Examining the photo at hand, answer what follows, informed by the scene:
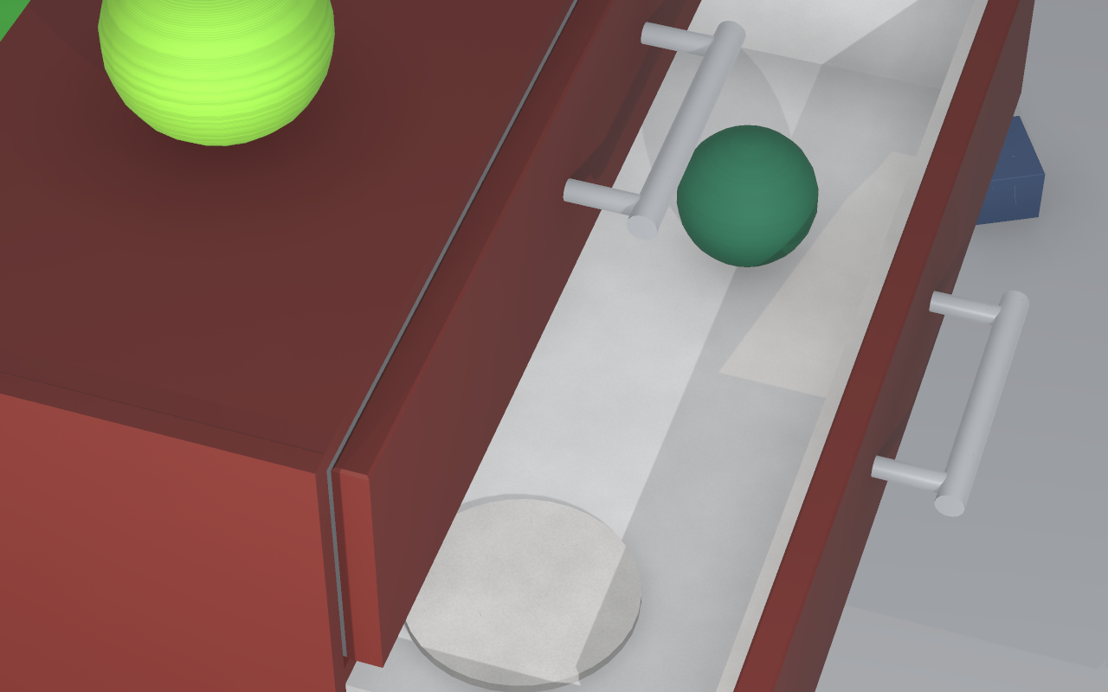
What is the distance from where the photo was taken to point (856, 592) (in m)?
1.20

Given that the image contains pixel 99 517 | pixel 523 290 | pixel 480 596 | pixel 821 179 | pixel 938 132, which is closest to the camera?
pixel 99 517

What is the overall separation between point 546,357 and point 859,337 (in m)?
0.15

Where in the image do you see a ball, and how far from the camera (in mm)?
[748, 195], 1137 mm

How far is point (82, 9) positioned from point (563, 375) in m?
0.26

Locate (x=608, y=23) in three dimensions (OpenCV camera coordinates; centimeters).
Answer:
(1.9, -11.1, 100.0)

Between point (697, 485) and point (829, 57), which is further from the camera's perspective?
point (829, 57)

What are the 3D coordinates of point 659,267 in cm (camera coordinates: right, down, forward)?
(4.3, -3.2, 117.7)

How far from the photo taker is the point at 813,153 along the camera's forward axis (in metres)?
1.23

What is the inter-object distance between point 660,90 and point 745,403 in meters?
0.19

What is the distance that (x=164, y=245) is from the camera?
2.954 ft

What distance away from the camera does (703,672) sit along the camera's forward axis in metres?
1.03

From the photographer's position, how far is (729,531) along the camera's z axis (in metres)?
1.08

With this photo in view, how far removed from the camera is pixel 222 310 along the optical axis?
0.88m

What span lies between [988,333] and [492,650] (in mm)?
366

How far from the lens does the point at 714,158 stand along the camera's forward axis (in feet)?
3.76

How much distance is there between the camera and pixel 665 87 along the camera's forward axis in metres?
1.25

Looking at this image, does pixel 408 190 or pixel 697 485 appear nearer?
pixel 408 190
